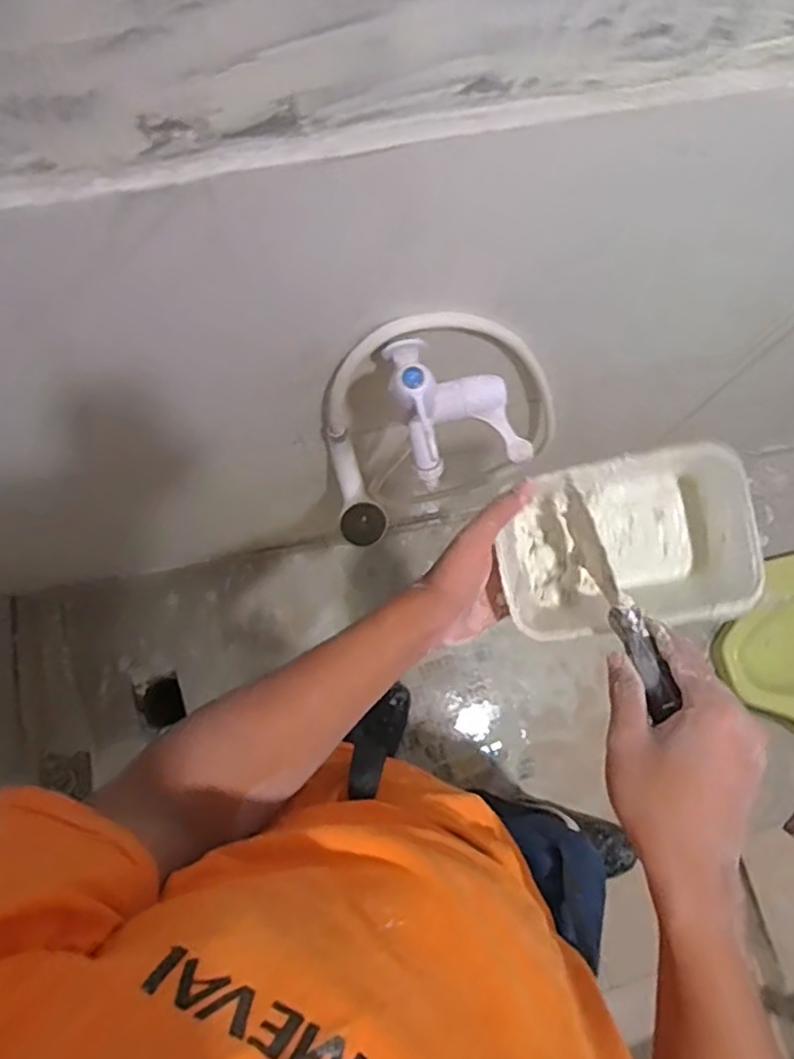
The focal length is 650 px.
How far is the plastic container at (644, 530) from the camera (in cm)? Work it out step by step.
Edges: (497, 568), (757, 521)
Actual span ≈ 20.0 cm
Span in pixels = √((757 − 497)² + (568 − 521)²) = 264 px
Depth = focal length × actual span ÷ span in pixels = 650 × 20.0 ÷ 264 = 49.2 cm
